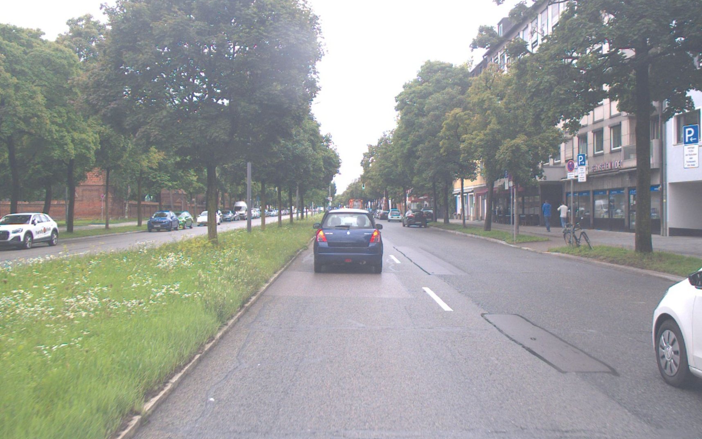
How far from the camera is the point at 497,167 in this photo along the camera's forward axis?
107 feet

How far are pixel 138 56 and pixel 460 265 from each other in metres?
10.4

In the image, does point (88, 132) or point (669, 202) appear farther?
point (88, 132)

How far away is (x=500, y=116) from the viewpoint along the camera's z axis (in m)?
32.3

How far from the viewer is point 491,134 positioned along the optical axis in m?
31.8

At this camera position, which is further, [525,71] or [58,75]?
[58,75]

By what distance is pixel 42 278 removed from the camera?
10.1m

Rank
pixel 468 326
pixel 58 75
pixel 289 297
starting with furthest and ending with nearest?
pixel 58 75 → pixel 289 297 → pixel 468 326

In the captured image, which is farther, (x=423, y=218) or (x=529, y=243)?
(x=423, y=218)

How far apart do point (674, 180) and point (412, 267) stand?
18134 millimetres

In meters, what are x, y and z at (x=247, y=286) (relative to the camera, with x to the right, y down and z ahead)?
(-1.59, 0.98, 10.23)

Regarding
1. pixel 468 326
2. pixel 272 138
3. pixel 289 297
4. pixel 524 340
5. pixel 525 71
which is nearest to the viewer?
pixel 524 340

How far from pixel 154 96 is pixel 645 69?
1513 centimetres

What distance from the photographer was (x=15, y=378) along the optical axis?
15.6 ft

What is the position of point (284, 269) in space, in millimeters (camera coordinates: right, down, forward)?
(-1591, 1127, 15764)

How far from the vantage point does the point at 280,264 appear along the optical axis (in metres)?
15.6

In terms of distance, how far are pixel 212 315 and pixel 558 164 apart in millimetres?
39685

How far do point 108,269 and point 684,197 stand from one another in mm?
27244

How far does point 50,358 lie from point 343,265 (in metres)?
10.6

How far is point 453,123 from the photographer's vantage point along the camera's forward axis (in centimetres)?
3983

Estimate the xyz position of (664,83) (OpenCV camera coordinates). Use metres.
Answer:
(9.11, -3.75, 18.99)

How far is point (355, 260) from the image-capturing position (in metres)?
15.0

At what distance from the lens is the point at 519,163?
31.3 metres
